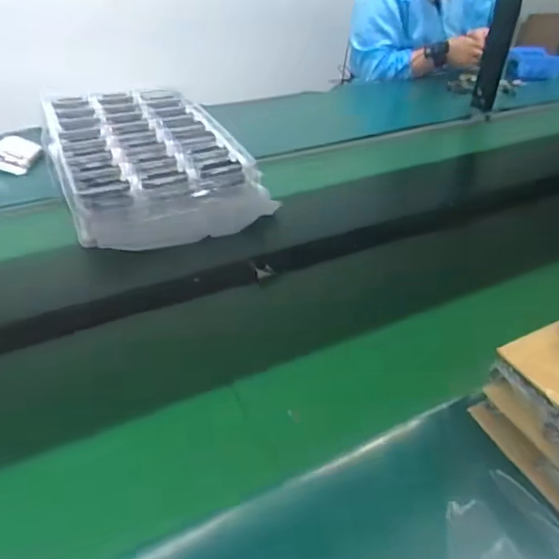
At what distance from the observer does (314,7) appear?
1.704 metres

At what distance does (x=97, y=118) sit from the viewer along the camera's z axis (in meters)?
1.008

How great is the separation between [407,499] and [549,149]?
3.569 ft

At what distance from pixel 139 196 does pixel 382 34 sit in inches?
38.52

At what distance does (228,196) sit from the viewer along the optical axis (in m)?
0.854

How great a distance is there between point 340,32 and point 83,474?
1.580 metres

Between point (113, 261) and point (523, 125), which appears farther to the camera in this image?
point (523, 125)

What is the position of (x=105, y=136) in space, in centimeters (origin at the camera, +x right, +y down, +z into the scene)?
(-31.0, -25.5, 94.1)

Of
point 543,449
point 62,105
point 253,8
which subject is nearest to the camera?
point 543,449

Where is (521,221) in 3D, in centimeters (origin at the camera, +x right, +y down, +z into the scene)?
(53.2, -12.8, 116.2)

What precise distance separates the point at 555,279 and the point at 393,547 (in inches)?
31.94

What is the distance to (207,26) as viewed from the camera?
1778 mm

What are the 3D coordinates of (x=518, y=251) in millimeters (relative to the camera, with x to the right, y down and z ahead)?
(526, -61, 1162)

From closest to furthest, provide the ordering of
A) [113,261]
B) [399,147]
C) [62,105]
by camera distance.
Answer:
1. [113,261]
2. [62,105]
3. [399,147]

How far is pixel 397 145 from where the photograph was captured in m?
1.191

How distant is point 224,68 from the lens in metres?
1.829

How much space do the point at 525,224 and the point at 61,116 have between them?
0.980 metres

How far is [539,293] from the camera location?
43.54 inches

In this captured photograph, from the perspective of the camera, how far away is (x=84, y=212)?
0.785 meters

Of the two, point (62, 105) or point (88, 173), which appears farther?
point (62, 105)

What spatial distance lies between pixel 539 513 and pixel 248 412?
287 millimetres

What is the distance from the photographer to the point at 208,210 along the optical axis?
83.8 centimetres
